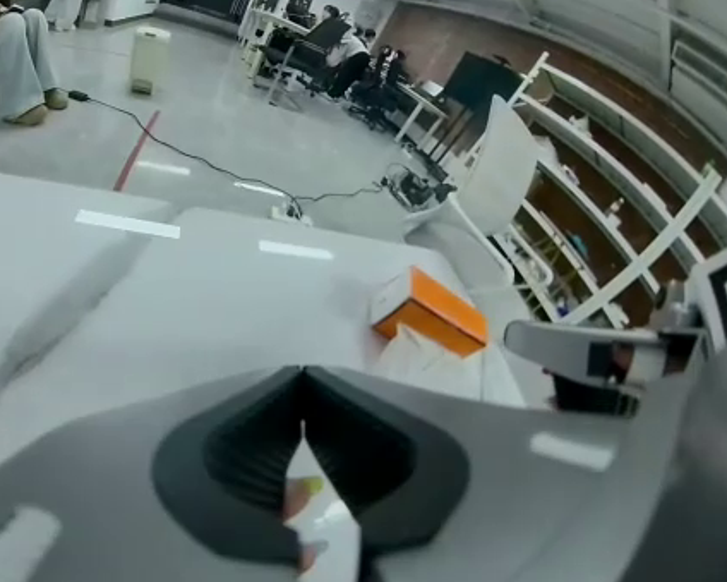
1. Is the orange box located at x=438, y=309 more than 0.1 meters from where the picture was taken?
Yes.
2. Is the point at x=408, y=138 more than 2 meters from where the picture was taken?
Yes.
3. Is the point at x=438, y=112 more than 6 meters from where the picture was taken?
No.
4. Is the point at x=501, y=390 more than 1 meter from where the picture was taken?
No.
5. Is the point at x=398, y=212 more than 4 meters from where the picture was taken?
No.
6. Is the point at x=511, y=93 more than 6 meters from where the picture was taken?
No.
